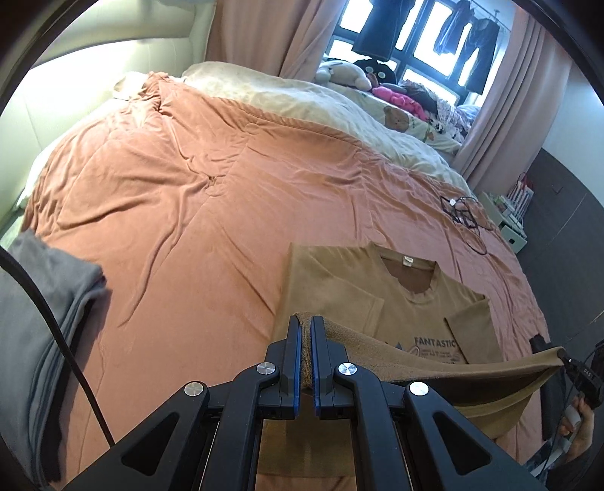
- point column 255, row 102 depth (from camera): 26.4 in
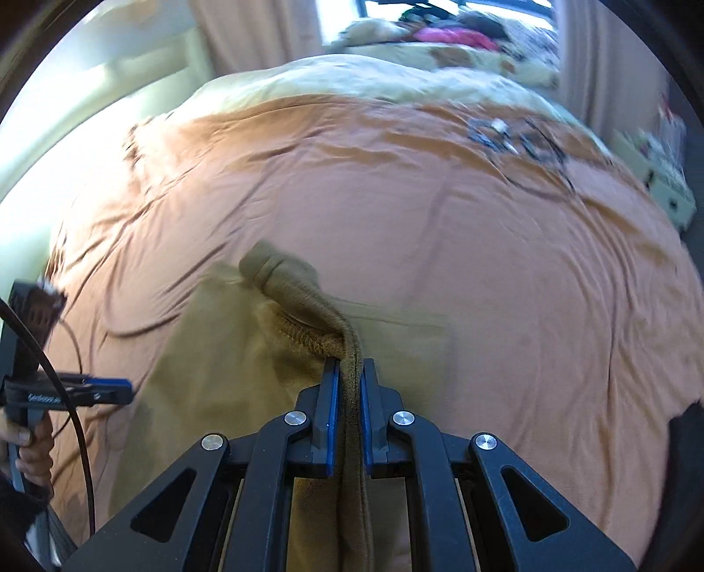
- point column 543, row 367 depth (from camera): 7.2 in
